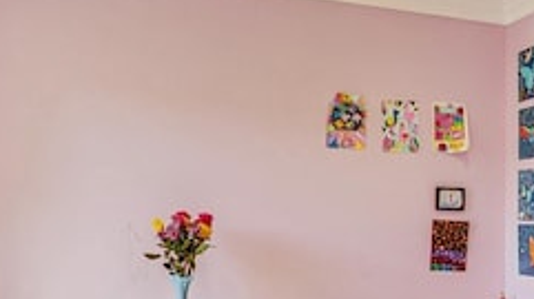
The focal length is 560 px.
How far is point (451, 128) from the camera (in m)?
2.918
